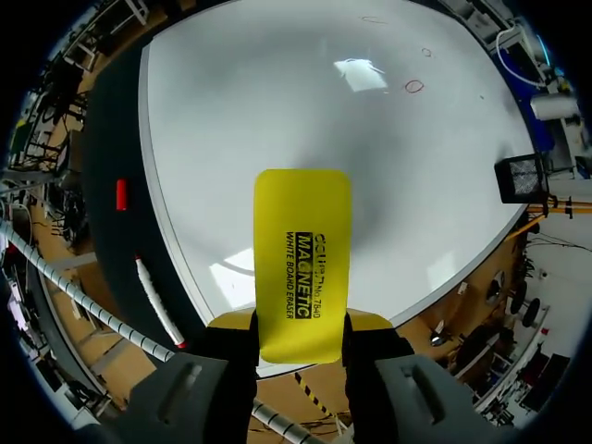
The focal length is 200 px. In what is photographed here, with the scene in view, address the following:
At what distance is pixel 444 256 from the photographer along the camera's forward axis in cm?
19.5

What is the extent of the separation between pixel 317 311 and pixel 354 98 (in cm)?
20.9

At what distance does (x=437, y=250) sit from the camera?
0.635ft

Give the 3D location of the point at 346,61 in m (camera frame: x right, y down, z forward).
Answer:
(0.056, -0.204, 0.172)

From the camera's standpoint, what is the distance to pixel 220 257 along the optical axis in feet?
0.586

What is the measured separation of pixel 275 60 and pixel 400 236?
0.249 meters

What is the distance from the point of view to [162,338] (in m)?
0.184

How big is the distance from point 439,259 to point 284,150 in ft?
0.722

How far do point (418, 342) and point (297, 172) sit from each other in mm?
1612

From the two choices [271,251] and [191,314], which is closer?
[271,251]

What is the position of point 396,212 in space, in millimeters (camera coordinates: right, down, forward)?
(100, -15, 187)

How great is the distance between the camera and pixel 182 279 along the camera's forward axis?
0.582ft

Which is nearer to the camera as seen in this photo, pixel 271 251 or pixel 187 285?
pixel 271 251

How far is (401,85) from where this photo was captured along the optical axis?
0.583 ft

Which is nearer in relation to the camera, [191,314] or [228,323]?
[228,323]

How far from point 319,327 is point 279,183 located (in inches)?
2.83

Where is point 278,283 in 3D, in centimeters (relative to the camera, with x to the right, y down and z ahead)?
(-1.0, 2.6, 8.6)

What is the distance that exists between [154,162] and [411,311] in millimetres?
353

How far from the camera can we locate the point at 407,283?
19.3 centimetres

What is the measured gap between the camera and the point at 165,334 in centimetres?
18.4

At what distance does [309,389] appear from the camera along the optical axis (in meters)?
1.053
